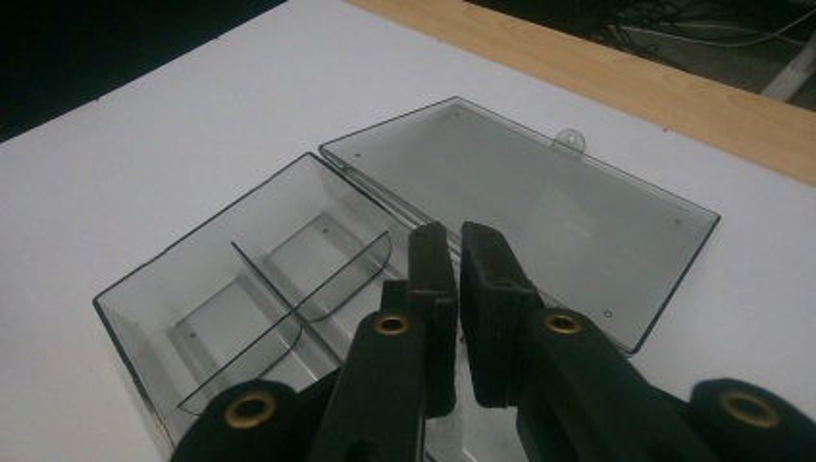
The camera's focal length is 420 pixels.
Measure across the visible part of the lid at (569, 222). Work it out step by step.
True span ≈ 19.3 cm
Opposite edges: (394, 119), (676, 285)
Span in pixels = √((676 − 394)² + (285 − 119)²) = 327 px
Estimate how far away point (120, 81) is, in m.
0.437
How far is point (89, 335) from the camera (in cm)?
22.8
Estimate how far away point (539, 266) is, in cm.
21.6
